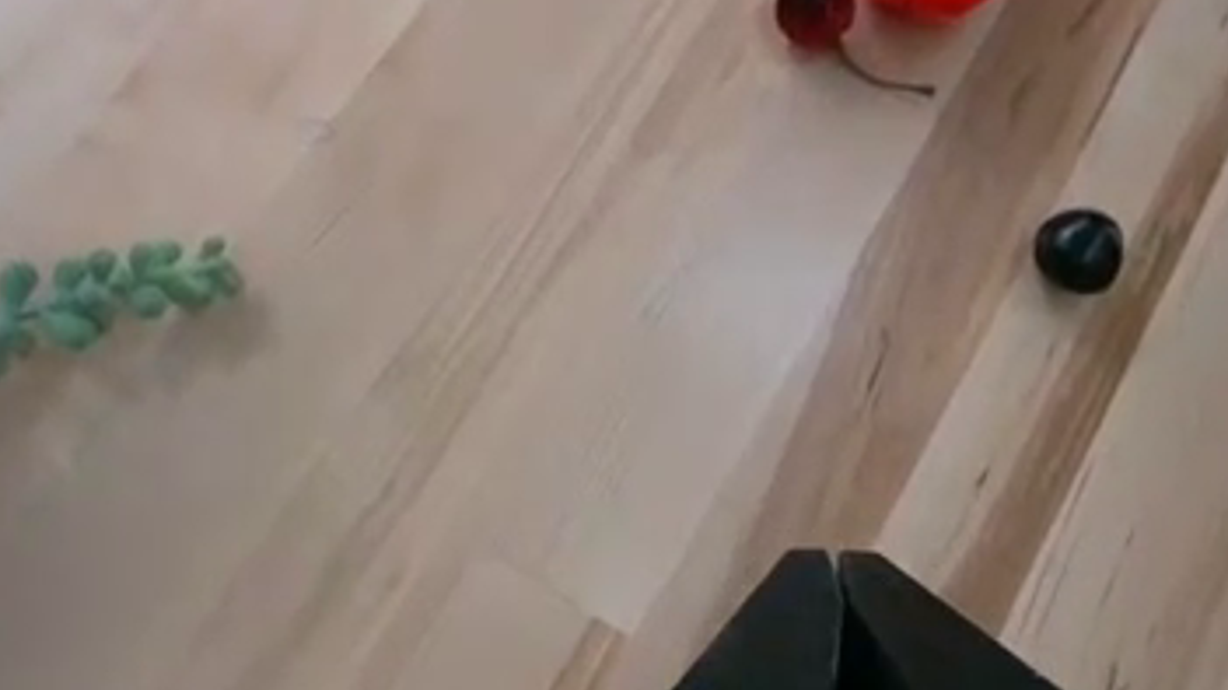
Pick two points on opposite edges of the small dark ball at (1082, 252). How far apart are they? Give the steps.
Actual size ≈ 2.5 cm
Endpoints: (1033, 252), (1121, 252)
Size in the image = 1121 − 1033 = 88 px
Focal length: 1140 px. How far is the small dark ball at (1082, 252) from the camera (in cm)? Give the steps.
Depth = focal length × actual size / size in the image = 1140 × 2.5 / 88 = 32.4 cm
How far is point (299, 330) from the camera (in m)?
0.28
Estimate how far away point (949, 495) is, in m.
0.32
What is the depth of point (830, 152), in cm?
32.5
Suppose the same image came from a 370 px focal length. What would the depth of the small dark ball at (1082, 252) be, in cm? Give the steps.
Depth = focal length × actual size / size in the image = 370 × 2.5 / 88 = 10.5 cm
